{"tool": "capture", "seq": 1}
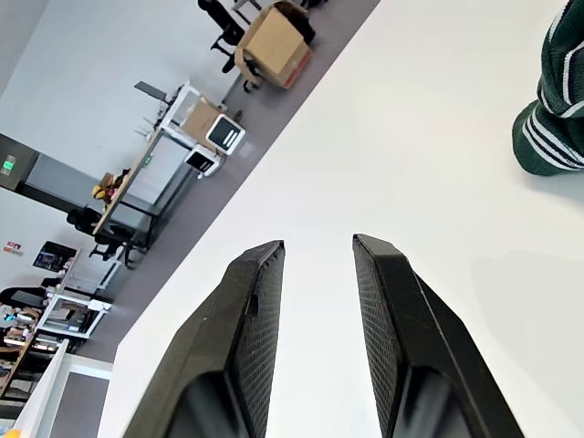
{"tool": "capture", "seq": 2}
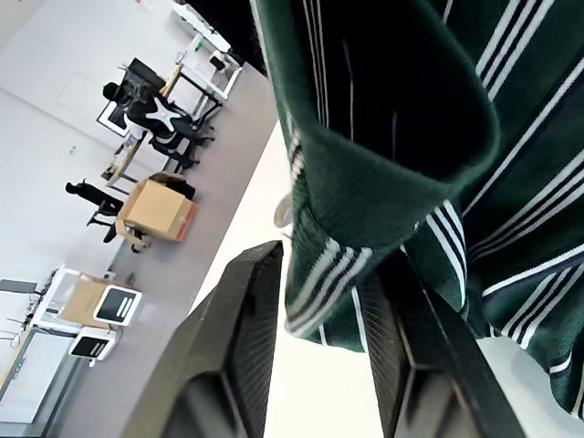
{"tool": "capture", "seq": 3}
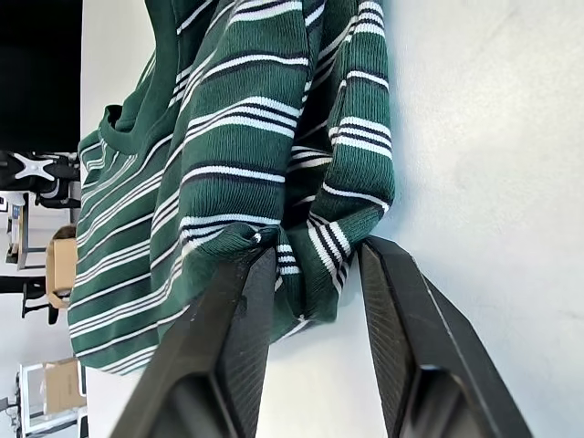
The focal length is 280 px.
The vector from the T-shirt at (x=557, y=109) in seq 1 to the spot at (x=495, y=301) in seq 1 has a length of 11 cm.
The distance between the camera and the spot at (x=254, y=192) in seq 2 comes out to 53 cm.
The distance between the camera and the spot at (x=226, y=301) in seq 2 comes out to 6 cm.
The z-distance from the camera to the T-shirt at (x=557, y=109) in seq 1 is 15 cm.
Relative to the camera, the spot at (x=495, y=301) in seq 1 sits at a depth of 17 cm.
